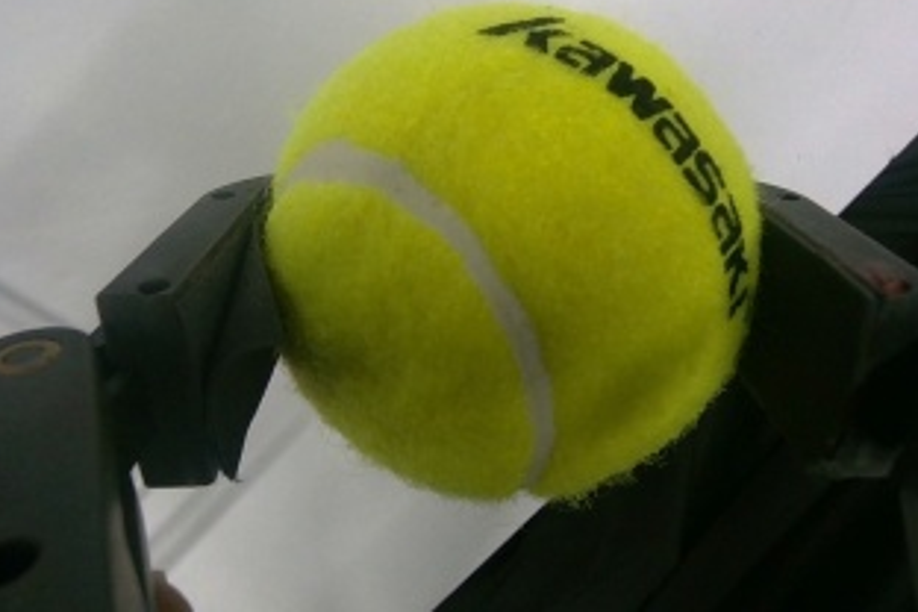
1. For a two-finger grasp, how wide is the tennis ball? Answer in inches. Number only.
2.8
